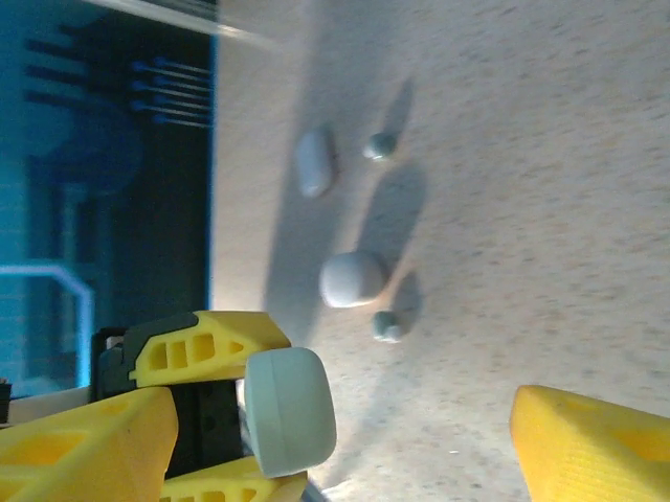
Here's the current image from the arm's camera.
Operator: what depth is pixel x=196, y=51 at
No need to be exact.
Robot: Looks like 0.82 metres.
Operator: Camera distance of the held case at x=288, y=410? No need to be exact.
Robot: It's 0.12 metres away.
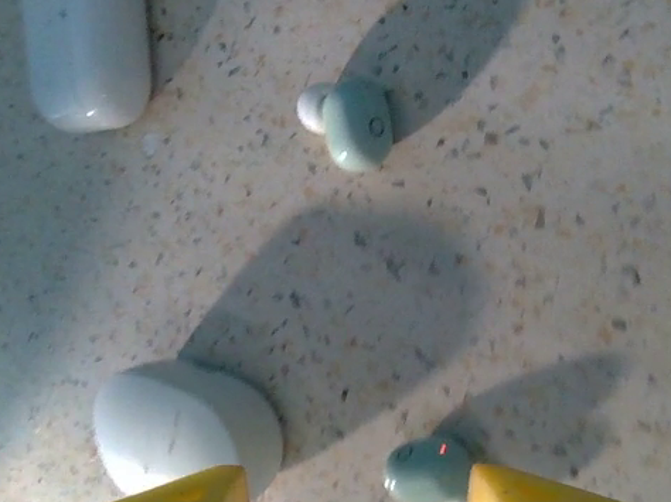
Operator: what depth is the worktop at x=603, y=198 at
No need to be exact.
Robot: Looks like 0.11 metres.
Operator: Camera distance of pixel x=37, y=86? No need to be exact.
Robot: It's 0.18 metres away.
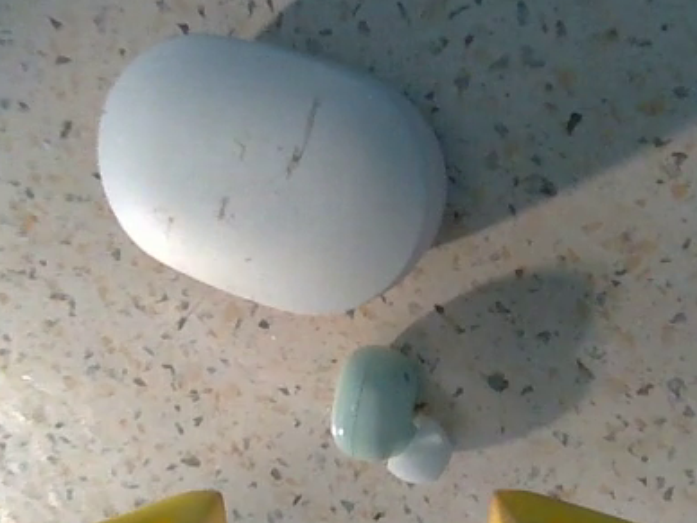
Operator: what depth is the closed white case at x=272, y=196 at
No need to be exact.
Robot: Looks like 0.11 metres.
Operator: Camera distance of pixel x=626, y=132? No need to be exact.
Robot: It's 0.12 metres away.
